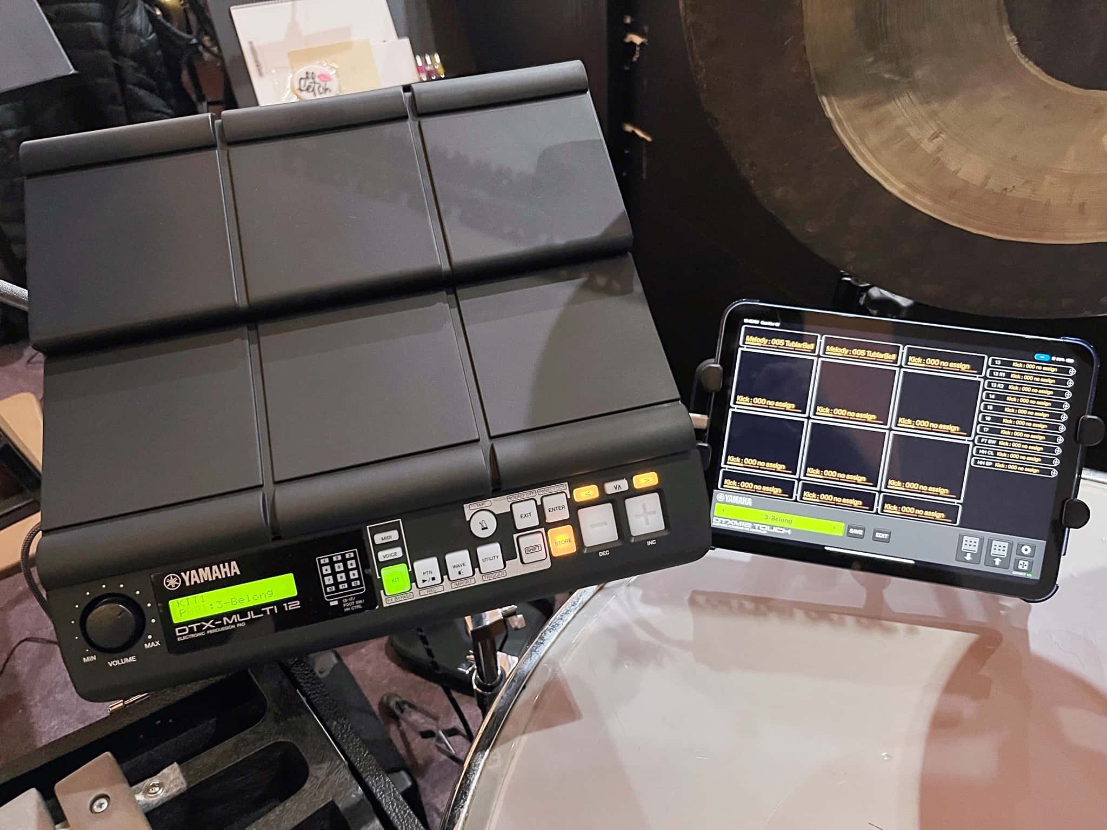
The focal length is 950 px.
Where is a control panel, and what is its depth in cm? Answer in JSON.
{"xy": [378, 578], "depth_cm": 50.6}
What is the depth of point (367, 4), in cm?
68.0
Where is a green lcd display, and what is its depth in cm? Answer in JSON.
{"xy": [233, 597], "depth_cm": 49.5}
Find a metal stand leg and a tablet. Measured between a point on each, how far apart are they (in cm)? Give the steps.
Metal stand leg: at (491, 652), depth ≈ 60.6 cm
Tablet: at (897, 447), depth ≈ 59.5 cm
Gap across the image ≈ 28.6 cm
Depth gap = 60.6 - 59.5 = 1.1 cm
Straight-line distance = √(gap across the image² + depth gap²) = √(28.6² + 1.1²) = 28.6 cm
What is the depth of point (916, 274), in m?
0.487
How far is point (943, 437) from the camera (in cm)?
59.1
